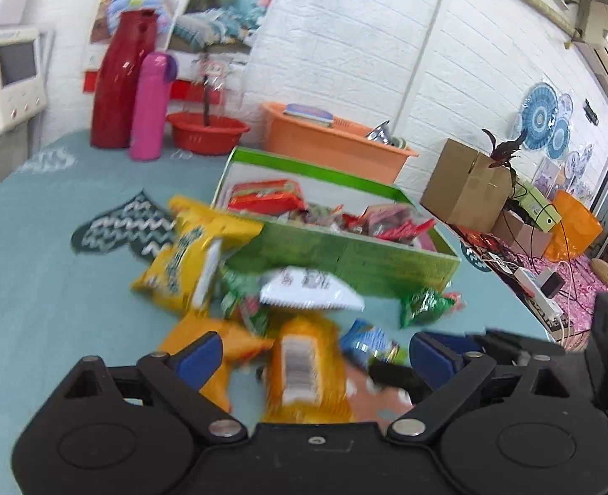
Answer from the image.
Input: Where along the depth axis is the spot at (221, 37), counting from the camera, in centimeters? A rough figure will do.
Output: 54 centimeters
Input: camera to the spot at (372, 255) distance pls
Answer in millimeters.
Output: 294 millimeters
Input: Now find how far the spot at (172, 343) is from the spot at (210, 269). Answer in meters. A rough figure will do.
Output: 0.06 meters
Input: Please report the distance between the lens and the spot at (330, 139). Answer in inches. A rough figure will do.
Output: 20 inches
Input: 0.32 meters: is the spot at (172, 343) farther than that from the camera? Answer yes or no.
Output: No
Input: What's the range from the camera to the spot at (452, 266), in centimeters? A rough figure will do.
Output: 31 centimeters
